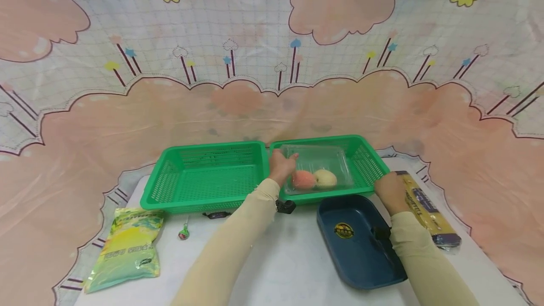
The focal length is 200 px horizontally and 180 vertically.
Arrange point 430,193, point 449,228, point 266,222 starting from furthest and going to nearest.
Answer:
point 430,193
point 449,228
point 266,222

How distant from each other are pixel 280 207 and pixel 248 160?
0.338 metres

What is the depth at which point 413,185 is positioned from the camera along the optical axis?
66.5cm

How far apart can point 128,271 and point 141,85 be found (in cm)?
49.1

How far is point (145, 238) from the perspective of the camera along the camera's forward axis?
526 millimetres

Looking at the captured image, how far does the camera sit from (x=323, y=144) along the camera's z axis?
0.741 m

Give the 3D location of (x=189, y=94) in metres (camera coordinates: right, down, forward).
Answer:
(-0.240, -0.177, 0.555)

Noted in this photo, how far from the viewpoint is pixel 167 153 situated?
67.7 centimetres

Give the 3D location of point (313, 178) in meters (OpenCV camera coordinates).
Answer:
(0.109, 0.086, 0.622)

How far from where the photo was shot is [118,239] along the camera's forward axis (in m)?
0.528

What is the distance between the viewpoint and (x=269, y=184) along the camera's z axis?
1.493ft

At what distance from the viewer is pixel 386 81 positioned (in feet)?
1.882

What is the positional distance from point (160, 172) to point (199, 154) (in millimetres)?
142

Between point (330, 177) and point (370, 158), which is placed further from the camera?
point (370, 158)

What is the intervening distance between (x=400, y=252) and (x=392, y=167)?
439mm

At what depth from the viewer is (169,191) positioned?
2.137 ft

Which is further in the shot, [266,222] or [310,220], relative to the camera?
[310,220]

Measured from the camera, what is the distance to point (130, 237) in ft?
1.732

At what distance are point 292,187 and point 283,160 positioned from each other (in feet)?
0.308

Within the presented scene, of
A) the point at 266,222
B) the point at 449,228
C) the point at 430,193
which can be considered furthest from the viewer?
the point at 430,193

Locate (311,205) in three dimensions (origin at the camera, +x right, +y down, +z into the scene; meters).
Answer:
(0.104, 0.178, 0.629)

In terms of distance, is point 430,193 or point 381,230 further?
point 430,193

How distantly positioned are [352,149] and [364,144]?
2.63 inches
